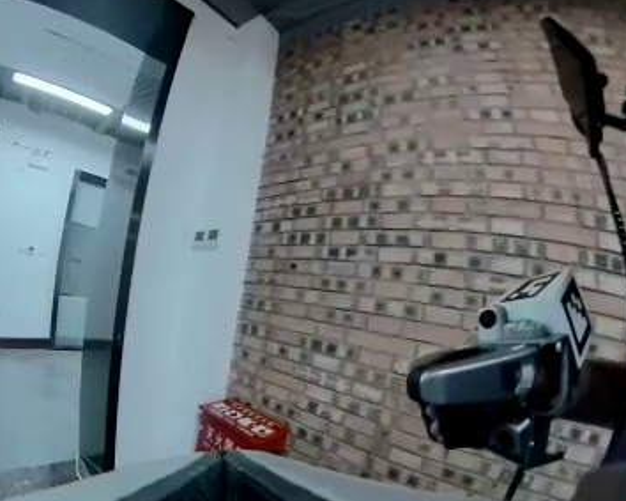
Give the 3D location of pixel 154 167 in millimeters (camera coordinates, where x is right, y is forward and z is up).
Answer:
(-658, 1052, 401)

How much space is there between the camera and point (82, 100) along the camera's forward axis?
227.3 cm

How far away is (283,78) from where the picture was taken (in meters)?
1.525

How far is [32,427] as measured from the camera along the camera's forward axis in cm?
83.0

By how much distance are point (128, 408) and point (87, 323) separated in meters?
0.503

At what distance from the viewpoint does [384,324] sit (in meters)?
0.934

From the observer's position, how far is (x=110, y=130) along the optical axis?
345.7 cm

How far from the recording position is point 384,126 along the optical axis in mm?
1149

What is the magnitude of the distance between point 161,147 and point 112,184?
0.347 metres

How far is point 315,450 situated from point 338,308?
0.565 meters

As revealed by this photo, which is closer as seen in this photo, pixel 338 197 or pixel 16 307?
pixel 338 197

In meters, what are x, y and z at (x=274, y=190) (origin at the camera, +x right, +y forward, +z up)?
(-0.175, 1.327, 0.294)

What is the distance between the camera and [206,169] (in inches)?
50.71

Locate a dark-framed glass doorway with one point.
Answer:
(121,234)

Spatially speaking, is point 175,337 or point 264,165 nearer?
point 175,337

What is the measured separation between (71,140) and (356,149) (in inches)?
165.94

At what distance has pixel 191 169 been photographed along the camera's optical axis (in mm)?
1231

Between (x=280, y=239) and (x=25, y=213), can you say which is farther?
(x=25, y=213)
